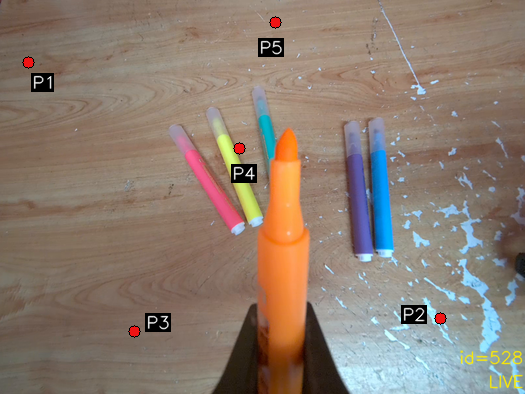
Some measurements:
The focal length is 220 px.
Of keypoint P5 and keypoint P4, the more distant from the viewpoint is keypoint P5.
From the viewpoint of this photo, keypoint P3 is 21.6 centimetres away.
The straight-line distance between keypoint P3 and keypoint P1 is 35.5 centimetres.
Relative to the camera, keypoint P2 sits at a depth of 19.1 centimetres.
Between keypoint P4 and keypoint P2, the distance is 24.6 centimetres.
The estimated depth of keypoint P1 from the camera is 31.0 centimetres.
